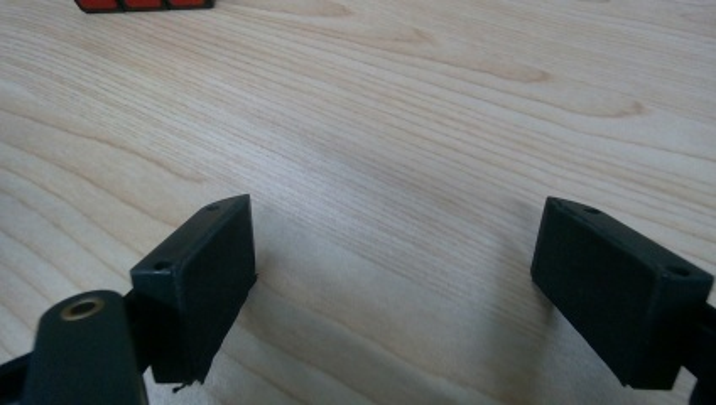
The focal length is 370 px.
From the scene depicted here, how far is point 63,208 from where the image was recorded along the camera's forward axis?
0.11m

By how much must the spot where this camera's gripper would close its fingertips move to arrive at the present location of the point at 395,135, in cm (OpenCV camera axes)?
(0.4, -2.9, 1.1)

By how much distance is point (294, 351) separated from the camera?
0.09m

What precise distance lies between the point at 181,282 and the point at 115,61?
0.12m

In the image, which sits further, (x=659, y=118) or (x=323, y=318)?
(x=659, y=118)

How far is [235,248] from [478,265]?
0.07 metres

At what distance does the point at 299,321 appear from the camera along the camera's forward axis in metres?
0.10

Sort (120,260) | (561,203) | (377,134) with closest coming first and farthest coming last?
(561,203)
(120,260)
(377,134)

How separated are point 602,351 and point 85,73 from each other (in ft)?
0.60

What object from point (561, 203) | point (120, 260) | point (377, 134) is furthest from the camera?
point (377, 134)

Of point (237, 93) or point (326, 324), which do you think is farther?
point (237, 93)

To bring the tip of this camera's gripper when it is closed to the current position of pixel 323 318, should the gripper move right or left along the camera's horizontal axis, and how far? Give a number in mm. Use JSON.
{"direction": "left", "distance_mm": 18}

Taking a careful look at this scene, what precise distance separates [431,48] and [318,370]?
12.2 centimetres

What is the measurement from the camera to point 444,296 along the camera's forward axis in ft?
0.32

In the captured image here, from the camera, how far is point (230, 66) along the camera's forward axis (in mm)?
139

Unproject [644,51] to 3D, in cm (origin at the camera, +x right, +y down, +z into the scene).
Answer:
(11.2, -5.9, 14.2)

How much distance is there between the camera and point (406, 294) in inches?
3.89

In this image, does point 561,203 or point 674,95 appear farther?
point 674,95

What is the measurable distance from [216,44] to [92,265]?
0.306 feet

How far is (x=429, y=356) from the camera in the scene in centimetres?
9.1

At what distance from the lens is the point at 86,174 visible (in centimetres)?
11.7

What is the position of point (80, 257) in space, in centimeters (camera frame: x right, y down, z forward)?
(-7.9, 1.6, 10.4)

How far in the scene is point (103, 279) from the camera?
101mm

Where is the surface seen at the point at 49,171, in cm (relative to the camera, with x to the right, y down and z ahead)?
(-10.0, -1.0, 11.8)

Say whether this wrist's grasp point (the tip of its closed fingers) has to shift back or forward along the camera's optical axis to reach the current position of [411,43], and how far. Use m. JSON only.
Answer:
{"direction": "forward", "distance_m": 0.033}

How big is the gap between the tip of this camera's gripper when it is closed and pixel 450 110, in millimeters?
48
